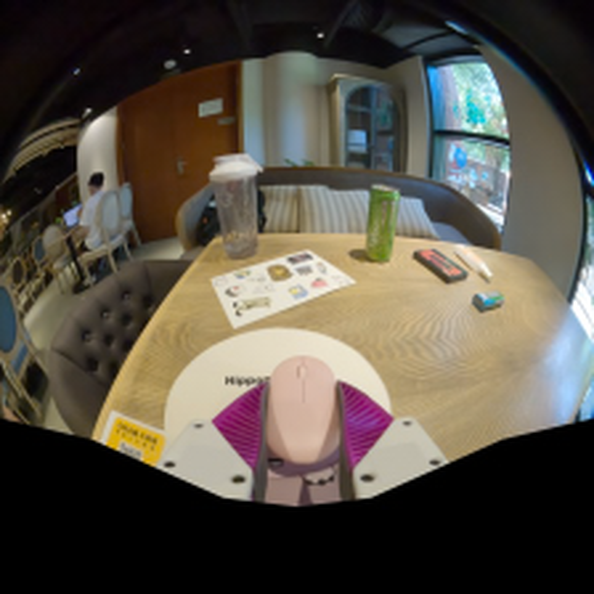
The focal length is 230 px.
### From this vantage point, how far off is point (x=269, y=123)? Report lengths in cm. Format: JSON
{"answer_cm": 218.8}

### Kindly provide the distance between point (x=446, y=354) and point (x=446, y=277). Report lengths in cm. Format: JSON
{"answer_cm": 20.0}

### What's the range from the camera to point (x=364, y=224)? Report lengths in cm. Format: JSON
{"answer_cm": 112.1}

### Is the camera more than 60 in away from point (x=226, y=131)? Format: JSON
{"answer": true}

